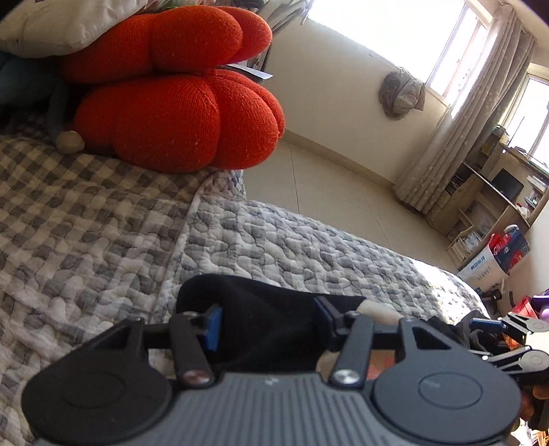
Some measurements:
If you stretched a string from the spot at (x=107, y=282) straight to the spot at (x=127, y=356), how long would it be (feet)? 0.4 feet
How far into the scene is the spot at (x=376, y=84), counting from the camera (feet)? 5.5 feet
The spot at (x=341, y=36) or the spot at (x=107, y=282): which one is nearer the camera? the spot at (x=107, y=282)
Tell me the distance between the camera and the spot at (x=238, y=108). (Unit: feet) 1.0 feet
